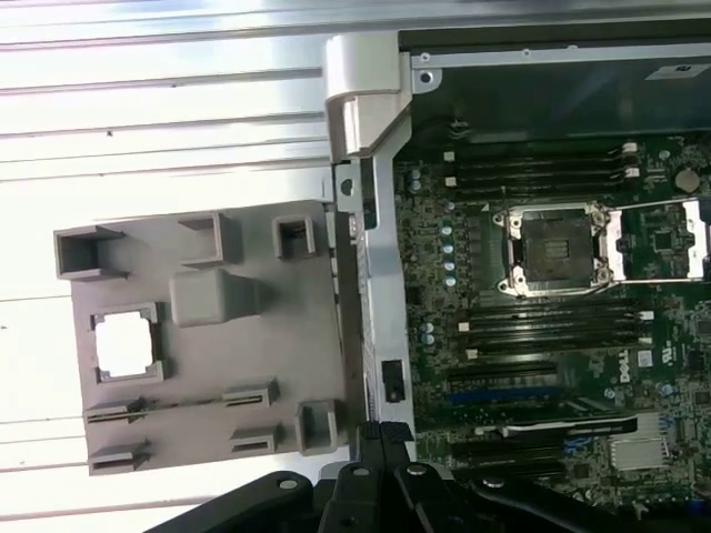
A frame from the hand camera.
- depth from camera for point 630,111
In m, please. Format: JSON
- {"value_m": 0.317}
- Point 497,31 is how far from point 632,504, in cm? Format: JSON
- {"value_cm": 37.6}
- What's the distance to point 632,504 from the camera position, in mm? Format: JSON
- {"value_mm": 358}
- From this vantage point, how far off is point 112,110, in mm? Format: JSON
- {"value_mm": 378}
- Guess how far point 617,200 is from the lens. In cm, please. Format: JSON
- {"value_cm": 36.7}
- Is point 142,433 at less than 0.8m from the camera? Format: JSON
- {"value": true}
